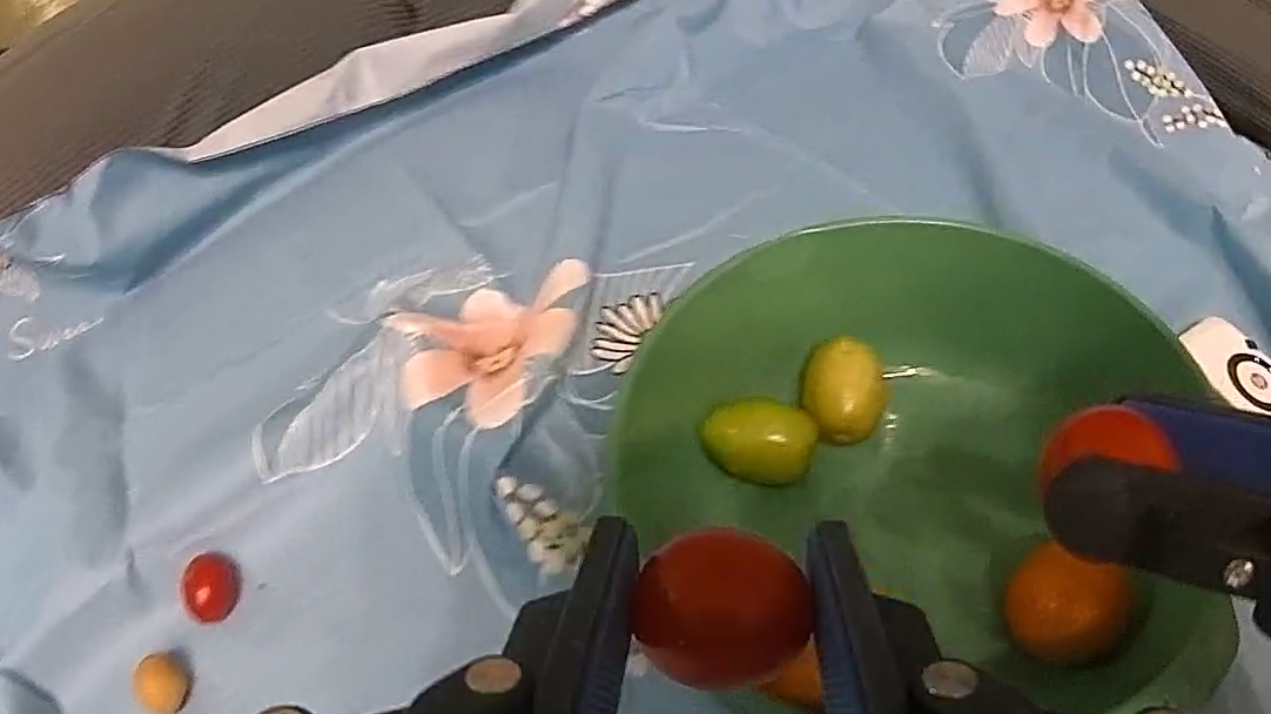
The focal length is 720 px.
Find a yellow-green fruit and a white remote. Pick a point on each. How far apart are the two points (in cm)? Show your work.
Yellow-green fruit: pixel (758, 437), depth: about 27.1 cm
White remote: pixel (1246, 379), depth: about 29.8 cm
Gap across the image: about 25.2 cm
Depth gap = 29.8 - 27.1 = 2.7 cm
Total distance = sqrt(gap across the image^2 + depth gap^2) = sqrt(25.2^2 + 2.7^2) = 25.3 cm
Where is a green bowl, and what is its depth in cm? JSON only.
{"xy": [999, 337], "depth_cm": 29.0}
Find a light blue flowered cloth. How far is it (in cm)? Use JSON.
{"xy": [372, 475], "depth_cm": 28.6}
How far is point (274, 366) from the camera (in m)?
0.329
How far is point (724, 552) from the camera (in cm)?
10.9
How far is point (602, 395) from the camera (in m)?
0.316
